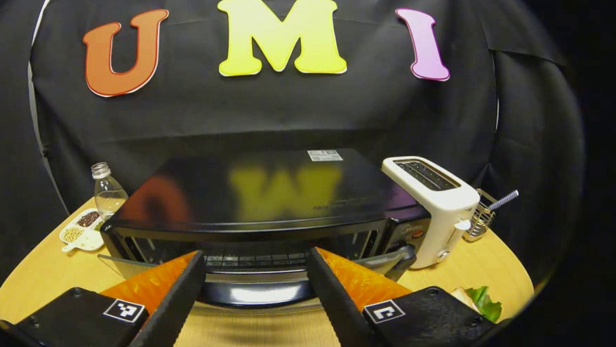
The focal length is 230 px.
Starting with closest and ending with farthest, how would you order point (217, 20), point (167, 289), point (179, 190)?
point (167, 289), point (179, 190), point (217, 20)

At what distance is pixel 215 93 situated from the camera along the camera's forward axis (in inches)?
19.25

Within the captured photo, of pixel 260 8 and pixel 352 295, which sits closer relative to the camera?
pixel 352 295

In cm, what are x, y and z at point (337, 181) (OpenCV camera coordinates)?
(3.2, 1.0, 23.7)

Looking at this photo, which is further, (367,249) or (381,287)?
(367,249)

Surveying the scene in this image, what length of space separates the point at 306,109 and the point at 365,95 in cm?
17.7

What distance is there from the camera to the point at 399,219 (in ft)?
0.577

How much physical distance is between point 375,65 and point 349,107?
17.2 centimetres

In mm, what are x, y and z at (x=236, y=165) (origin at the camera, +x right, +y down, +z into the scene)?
(-91, -11, 272)

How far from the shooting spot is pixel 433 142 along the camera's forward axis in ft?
2.148

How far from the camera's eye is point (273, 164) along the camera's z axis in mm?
280

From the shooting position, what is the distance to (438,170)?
0.352 meters

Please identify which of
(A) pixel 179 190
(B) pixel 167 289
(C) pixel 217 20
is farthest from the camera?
(C) pixel 217 20

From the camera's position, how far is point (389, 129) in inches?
24.03

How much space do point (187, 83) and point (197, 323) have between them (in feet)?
1.897

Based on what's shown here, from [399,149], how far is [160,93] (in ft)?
2.284

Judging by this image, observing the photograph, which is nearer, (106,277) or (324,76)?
(106,277)

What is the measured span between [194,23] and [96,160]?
1.785 ft

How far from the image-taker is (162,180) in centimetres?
22.4

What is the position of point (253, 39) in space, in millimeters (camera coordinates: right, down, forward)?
(-123, -398, 476)

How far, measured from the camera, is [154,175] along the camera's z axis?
0.238 metres

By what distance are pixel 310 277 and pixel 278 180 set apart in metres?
0.123

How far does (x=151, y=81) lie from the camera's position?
428 millimetres
